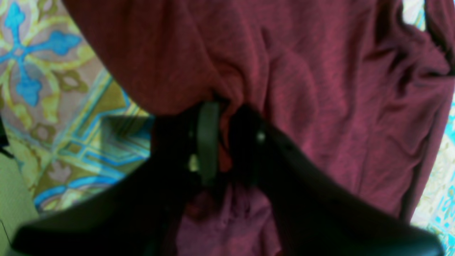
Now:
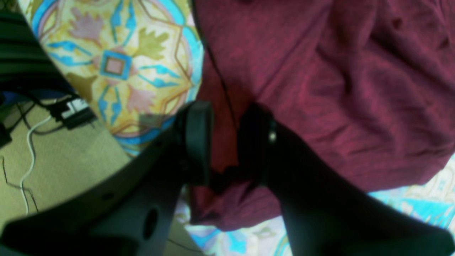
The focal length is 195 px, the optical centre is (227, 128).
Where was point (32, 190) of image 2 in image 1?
out of view
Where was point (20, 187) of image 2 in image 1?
out of view
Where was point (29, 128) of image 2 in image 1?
out of view
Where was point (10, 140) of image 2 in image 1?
out of view
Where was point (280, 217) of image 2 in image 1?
out of view
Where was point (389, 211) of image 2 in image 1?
on the gripper
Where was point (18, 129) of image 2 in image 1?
out of view
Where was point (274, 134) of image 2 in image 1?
on the gripper
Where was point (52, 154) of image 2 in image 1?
out of view
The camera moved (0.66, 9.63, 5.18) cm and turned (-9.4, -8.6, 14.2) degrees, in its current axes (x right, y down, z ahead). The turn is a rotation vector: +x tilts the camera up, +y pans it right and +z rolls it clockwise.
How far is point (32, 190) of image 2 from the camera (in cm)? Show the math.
Match in image 1: out of view, so can't triangulate
Depth by eye: about 80.3 cm
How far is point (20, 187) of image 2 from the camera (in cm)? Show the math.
Match in image 1: out of view, so can't triangulate
Depth by eye: about 79.3 cm
